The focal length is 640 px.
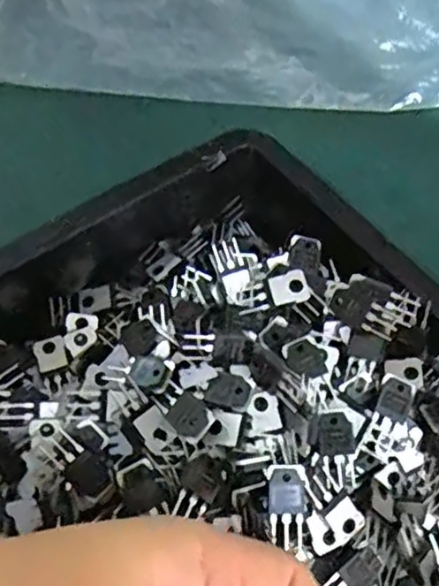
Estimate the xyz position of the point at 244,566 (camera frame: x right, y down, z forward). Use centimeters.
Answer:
(0.8, 8.6, 19.9)

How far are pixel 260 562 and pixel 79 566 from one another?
0.06m

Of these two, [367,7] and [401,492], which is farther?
[367,7]

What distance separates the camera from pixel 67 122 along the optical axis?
465 mm

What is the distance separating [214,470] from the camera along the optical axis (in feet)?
0.89

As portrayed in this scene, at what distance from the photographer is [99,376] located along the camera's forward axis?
1.000 feet

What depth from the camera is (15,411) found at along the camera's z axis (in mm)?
312

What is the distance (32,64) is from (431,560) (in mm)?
428

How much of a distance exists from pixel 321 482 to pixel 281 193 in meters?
0.17

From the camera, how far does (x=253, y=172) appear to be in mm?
369

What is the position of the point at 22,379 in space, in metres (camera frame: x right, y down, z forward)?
(-0.097, 0.043, 0.323)

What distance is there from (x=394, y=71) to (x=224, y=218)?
0.732 feet

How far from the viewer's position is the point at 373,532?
10.83 inches

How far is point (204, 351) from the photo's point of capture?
29.4 centimetres

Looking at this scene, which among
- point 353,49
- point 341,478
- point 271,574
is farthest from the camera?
point 353,49

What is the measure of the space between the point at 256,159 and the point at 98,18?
24.6 cm

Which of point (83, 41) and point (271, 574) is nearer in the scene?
point (271, 574)

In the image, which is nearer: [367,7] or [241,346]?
[241,346]

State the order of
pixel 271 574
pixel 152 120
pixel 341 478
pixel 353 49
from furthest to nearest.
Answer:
pixel 353 49 > pixel 152 120 > pixel 341 478 > pixel 271 574

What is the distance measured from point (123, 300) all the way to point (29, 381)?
0.06 metres

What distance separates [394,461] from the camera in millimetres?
292

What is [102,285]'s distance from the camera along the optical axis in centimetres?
34.6

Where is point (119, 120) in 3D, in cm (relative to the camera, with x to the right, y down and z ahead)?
(-7.0, -12.2, 46.6)
